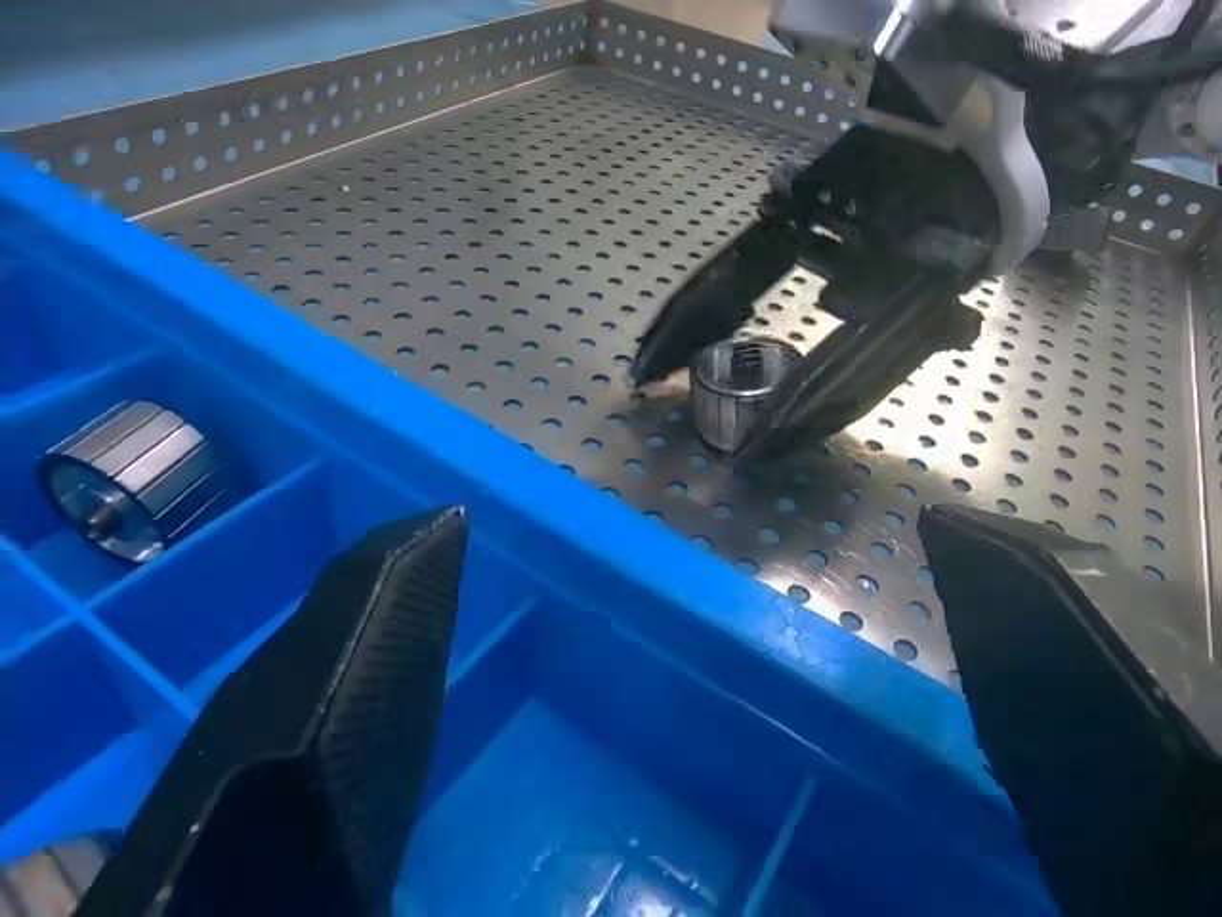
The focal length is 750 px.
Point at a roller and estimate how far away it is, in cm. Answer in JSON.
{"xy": [747, 386], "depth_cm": 23.7}
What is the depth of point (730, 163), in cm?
43.6
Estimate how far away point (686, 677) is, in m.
0.134
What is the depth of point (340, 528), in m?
0.174
